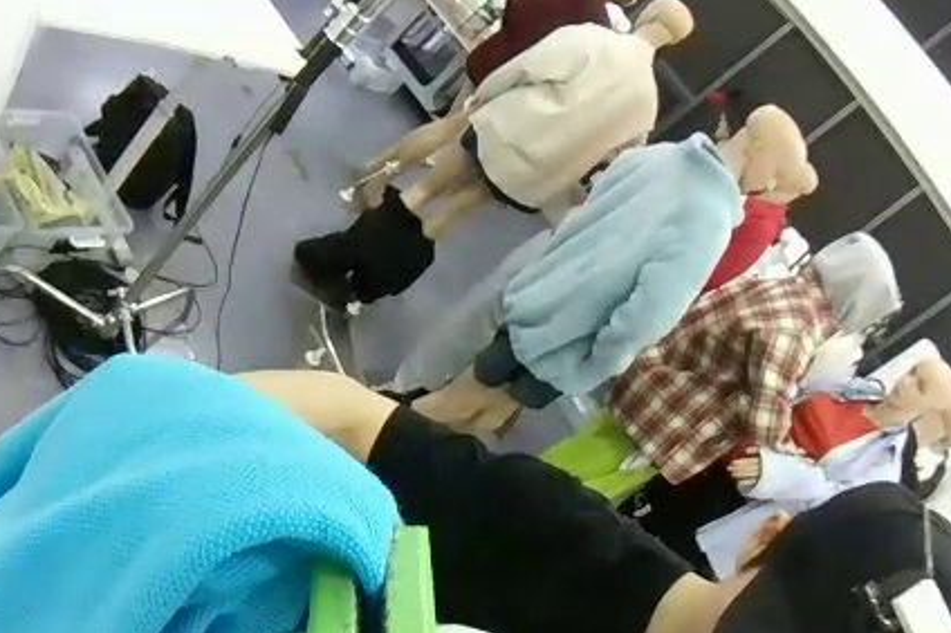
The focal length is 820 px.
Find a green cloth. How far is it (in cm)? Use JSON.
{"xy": [595, 452], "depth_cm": 221.4}
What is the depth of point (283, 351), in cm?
277.2
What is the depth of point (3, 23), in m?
1.133
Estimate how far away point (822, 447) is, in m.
2.031
